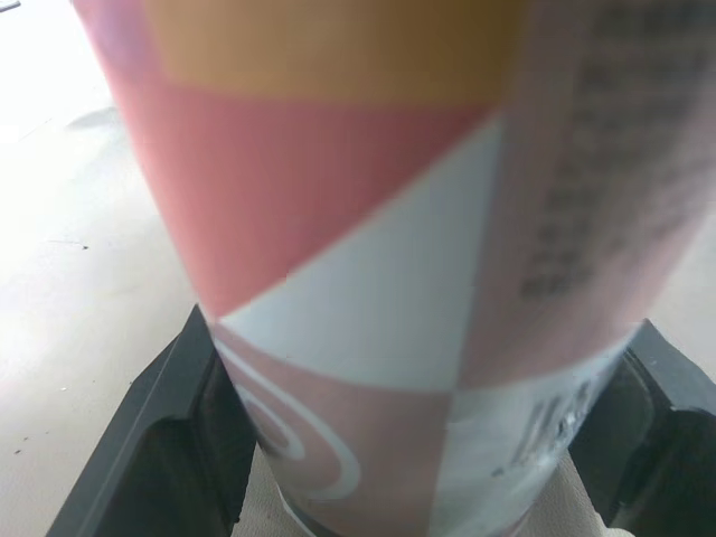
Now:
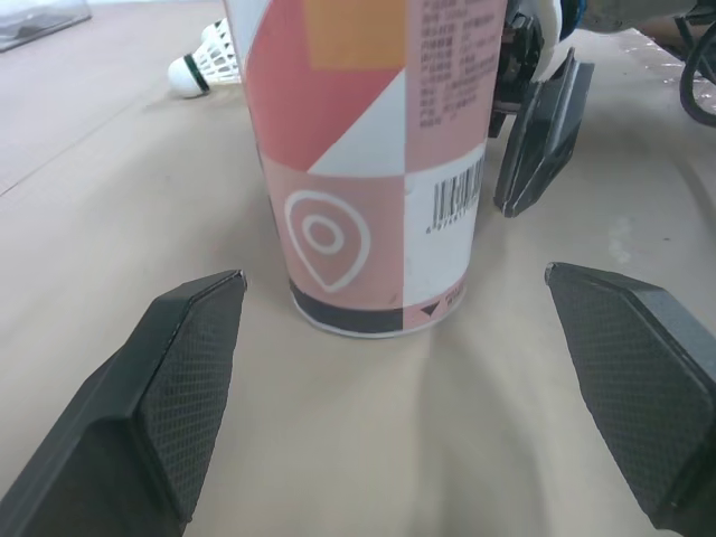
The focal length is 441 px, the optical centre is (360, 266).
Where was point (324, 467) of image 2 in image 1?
out of view
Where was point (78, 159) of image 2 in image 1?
out of view
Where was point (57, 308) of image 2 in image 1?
out of view
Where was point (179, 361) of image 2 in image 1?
on the gripper
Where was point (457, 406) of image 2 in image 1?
out of view
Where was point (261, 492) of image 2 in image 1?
out of view
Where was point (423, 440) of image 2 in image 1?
out of view
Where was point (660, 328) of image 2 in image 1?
on the gripper
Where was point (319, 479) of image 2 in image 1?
out of view
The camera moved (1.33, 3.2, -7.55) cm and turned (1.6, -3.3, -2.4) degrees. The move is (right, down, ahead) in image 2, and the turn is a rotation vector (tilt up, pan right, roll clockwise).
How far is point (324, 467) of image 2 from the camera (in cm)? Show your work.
Match in image 1: out of view, so can't triangulate
Depth: about 10.8 cm
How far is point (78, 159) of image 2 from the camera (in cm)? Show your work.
Match in image 1: out of view, so can't triangulate
Depth: about 26.0 cm
